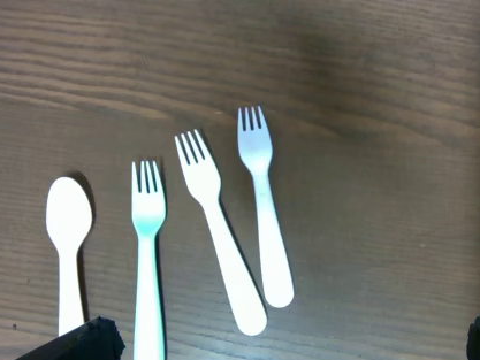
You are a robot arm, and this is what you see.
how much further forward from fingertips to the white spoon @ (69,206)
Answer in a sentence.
Ignoring sideways offset, the white spoon @ (69,206) is ahead of the fingertips along the gripper's pointing direction by 183 millimetres.

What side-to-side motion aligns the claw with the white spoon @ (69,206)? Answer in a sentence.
The lateral move that lines the hand up with the white spoon @ (69,206) is 169 millimetres left.

